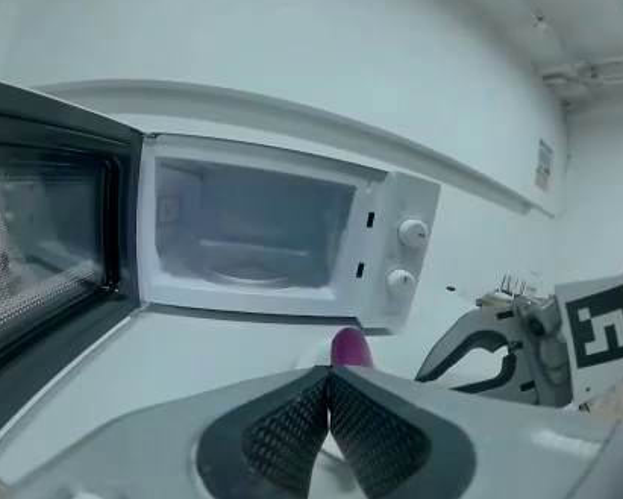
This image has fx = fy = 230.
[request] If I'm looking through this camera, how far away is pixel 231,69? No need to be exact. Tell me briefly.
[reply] 105cm, roughly.
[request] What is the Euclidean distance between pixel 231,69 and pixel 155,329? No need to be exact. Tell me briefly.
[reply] Approximately 136cm.
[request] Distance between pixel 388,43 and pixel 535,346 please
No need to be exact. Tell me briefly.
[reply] The distance is about 183cm.
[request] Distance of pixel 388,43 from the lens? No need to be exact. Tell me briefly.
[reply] 118cm or so.
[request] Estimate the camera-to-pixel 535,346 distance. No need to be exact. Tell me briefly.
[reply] It's 13cm away.
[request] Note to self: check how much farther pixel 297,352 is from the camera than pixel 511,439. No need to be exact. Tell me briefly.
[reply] Looks like 25cm.
